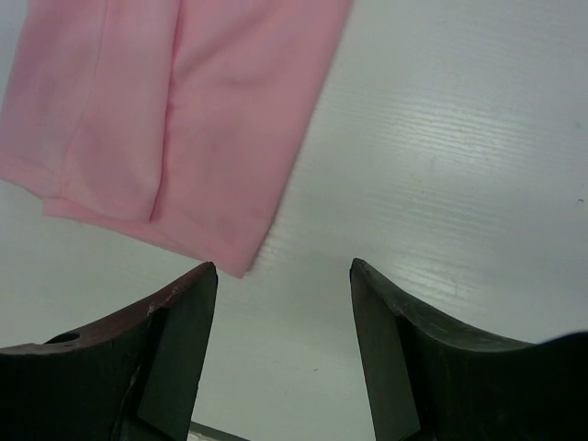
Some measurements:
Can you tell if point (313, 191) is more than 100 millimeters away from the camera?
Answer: yes
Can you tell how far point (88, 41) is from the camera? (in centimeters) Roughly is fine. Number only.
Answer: 24
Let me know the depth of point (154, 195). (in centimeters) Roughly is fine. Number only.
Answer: 25
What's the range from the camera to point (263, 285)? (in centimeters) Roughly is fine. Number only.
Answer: 26
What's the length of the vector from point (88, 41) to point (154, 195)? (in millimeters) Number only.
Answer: 110
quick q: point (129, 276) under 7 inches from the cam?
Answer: no
